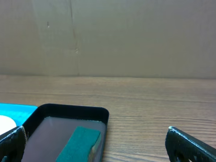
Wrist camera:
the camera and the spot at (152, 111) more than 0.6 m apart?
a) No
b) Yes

a)

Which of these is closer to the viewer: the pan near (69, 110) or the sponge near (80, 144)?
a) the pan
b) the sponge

b)

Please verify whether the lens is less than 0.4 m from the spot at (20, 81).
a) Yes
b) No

b)

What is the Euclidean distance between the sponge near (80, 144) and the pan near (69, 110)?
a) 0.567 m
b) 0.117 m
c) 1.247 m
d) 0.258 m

b)

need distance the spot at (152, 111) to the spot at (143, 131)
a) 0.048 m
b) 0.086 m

b)

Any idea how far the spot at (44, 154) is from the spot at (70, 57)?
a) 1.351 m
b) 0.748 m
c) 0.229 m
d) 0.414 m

d)

